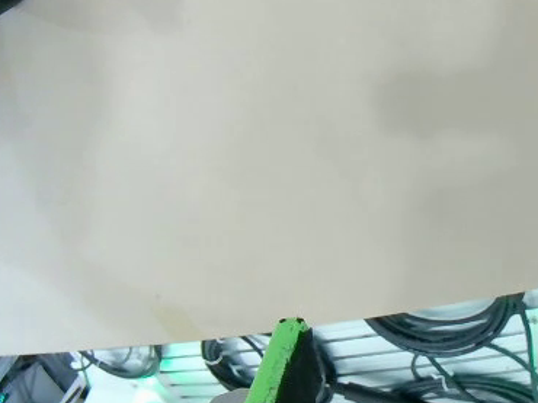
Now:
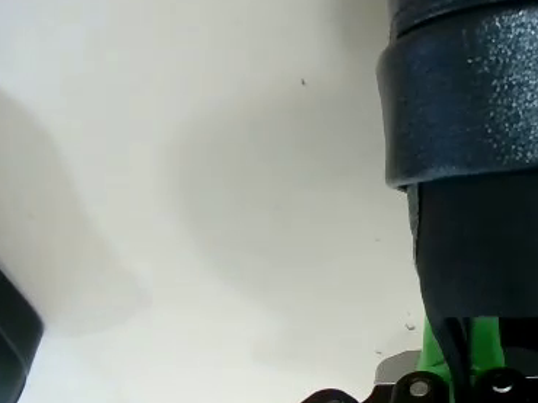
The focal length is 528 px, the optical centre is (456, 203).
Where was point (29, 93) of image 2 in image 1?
out of view
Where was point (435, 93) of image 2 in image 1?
out of view
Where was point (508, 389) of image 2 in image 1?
on the gripper
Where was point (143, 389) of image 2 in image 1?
[102, 27]
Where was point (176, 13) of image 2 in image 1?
out of view
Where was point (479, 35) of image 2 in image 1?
out of view
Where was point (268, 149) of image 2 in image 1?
out of view
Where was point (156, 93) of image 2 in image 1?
out of view
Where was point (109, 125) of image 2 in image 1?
out of view
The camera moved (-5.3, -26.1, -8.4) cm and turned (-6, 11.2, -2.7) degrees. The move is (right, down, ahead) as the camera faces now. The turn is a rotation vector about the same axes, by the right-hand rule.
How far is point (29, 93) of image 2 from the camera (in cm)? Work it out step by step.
Match in image 1: out of view, so can't triangulate
Estimated depth ≈ 15.3 cm
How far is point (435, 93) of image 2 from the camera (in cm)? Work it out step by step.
Match in image 1: out of view, so can't triangulate
Estimated depth ≈ 7.8 cm
